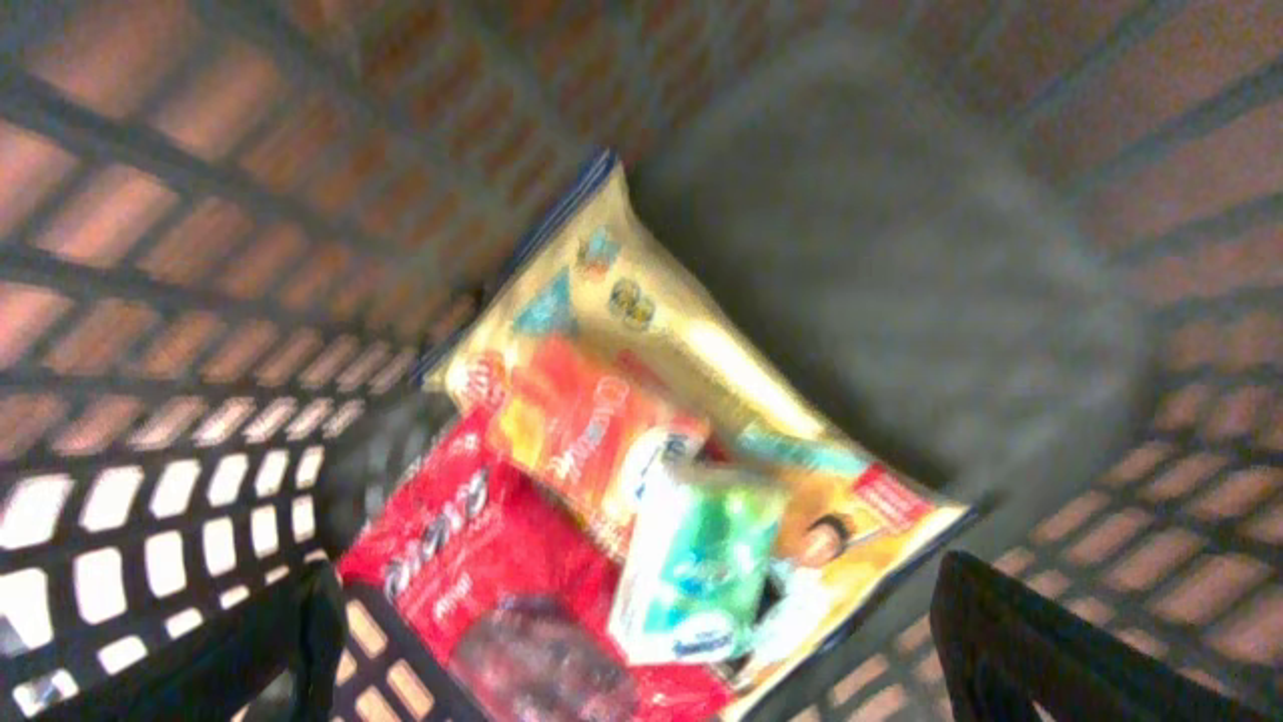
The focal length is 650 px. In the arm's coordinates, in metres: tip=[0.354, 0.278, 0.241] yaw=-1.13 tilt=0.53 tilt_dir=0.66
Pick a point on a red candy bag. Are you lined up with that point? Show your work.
Red candy bag: pixel (484, 562)
Going straight down, the gripper lands at: (687, 484)
Error right in the picture ≈ -0.087 m
Error up in the picture ≈ -0.040 m
Picture right, in the arm's axes = (cos(yaw), sin(yaw)) = (cos(-1.13), sin(-1.13)) = (0.427, -0.904)
Picture up, in the arm's axes = (-sin(yaw), cos(yaw)) = (0.904, 0.427)
Move = error right × picture right + error up × picture up = -0.087 × (0.427, -0.904) + (-0.040) × (0.904, 0.427) = (-0.073, 0.062) m
Goal = tip + move = (0.354, 0.278) + (-0.073, 0.062) = (0.281, 0.340) m
Distance to move = √((-0.073)² + 0.062²) = 0.096 m
Lined up (within 0.02 m)? 0.096 ≥ 0.02, so no
